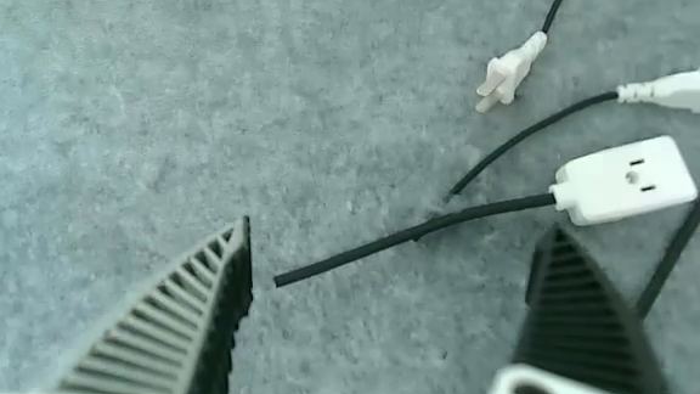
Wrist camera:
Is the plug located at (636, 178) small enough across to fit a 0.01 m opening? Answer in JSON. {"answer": false}
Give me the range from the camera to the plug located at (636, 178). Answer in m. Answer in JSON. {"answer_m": 0.240}
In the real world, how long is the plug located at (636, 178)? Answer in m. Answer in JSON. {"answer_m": 0.057}
